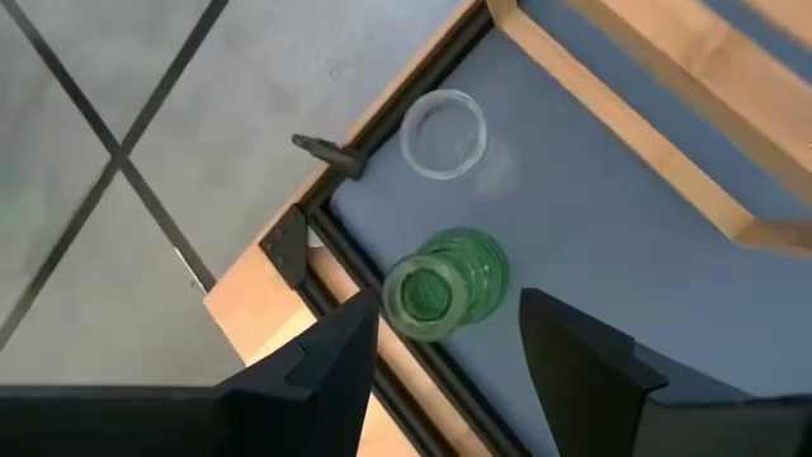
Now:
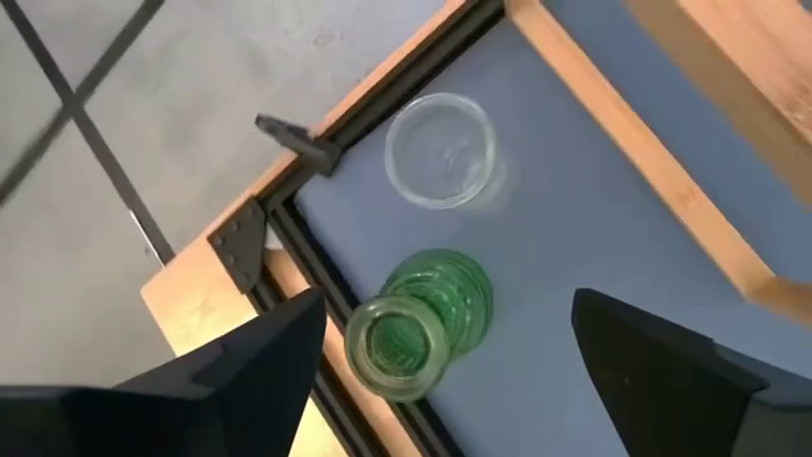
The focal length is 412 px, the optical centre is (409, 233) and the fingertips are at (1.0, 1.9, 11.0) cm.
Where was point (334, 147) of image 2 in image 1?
[360, 154]
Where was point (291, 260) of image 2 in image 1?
[331, 255]
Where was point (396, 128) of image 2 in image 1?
[408, 121]
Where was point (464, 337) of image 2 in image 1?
[484, 298]
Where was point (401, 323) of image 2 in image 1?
[429, 277]
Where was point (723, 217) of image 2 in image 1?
[702, 172]
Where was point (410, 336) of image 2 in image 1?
[436, 288]
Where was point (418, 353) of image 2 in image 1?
[442, 302]
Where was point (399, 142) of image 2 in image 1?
[412, 132]
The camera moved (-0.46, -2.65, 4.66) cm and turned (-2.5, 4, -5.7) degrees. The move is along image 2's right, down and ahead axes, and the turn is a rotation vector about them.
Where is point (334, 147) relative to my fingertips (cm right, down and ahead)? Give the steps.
Same point in image 1: (360, 154)
Lens distortion: small
Corrected for the turn = (360, 154) rotated by (2.5, -4, 5.7) degrees = (339, 128)
Parallax in y = 128 - 147 = -19 px
Pixels from centre = 128 - 233 = -105 px
Depth = (focal length * move down - pixels from centre * move ahead) / parallax = (412 * (-2.65) - (-105) * 4.66) / (-19) = (-1091.8 - (-489.3)) / (-19) = -602.5 / (-19) = 31.7 cm
Right of the camera = (x - centre x) * depth / focal length = (334 - 409) * 31.7 / 412 = -5.8 cm
Down from the camera = (y - centre y) * depth / focal length = (147 - 233) * 31.7 / 412 = -6.6 cm
From the fingertips = (right, down, depth) - fingertips = (-5.8, -6.6, 31.7) - (1.0, 1.9, 11.0) = (-6.8, -8.5, 20.7) cm
Would the fingertips close on that exact spot? no
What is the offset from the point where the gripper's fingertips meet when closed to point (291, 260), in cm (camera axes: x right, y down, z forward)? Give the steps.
Same point in image 1: (331, 255)
Lens distortion: small
Corrected for the turn = (331, 255) rotated by (2.5, -4, 5.7) degrees = (300, 228)
Parallax in y = 228 - 260 = -32 px
Pixels from centre = 228 - 233 = -5 px
Depth = (focal length * move down - pixels from centre * move ahead) / parallax = (412 * (-2.65) - (-5) * 4.66) / (-32) = (-1091.8 - (-23.3)) / (-32) = -1068.5 / (-32) = 33.4 cm
Right of the camera = (x - centre x) * depth / focal length = (291 - 409) * 33.4 / 412 = -9.6 cm
Down from the camera = (y - centre y) * depth / focal length = (260 - 233) * 33.4 / 412 = 2.2 cm
From the fingertips = (right, down, depth) - fingertips = (-9.6, 2.2, 33.4) - (1.0, 1.9, 11.0) = (-10.6, 0.3, 22.4) cm
Would the fingertips close on that exact spot? no
